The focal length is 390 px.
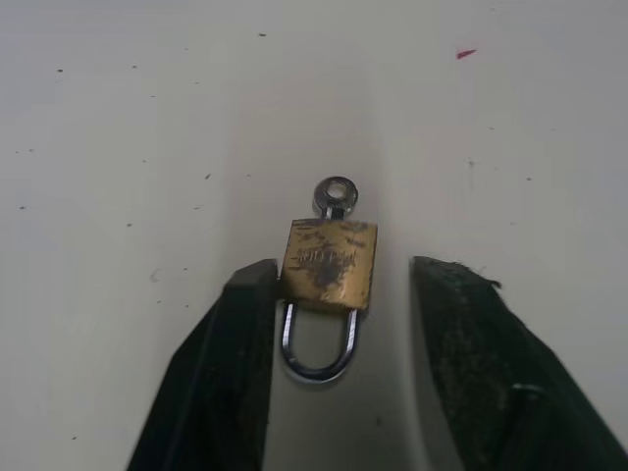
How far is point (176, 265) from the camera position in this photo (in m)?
0.110

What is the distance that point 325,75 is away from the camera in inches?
5.18

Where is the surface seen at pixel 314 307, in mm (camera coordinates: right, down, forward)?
(0, 18, 98)

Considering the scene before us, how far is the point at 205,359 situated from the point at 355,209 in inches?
2.43

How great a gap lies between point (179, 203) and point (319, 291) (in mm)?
55

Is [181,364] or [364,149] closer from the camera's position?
[181,364]

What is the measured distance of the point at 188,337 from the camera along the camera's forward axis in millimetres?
73

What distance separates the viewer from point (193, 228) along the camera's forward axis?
11.4cm

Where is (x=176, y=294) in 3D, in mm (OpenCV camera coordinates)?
(-38, 16, 106)

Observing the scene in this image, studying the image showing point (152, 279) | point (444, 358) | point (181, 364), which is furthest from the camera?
point (152, 279)

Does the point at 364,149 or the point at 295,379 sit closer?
the point at 295,379

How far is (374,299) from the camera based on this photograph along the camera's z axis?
10.0 cm

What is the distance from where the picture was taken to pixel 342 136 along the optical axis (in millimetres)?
121

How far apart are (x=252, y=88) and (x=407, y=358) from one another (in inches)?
3.96

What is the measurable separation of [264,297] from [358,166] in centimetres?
5.2

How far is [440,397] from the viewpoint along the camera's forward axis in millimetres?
86

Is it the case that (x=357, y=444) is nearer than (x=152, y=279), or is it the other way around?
(x=357, y=444)

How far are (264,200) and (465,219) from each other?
0.188 ft

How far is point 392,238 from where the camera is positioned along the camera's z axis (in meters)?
0.106

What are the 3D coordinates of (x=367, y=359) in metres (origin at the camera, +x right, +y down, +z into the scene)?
(0.013, 0.030, 0.094)

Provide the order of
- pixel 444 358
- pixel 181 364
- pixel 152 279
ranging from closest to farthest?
1. pixel 181 364
2. pixel 444 358
3. pixel 152 279

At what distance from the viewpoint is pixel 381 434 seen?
0.086 meters

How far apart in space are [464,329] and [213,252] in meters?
0.069
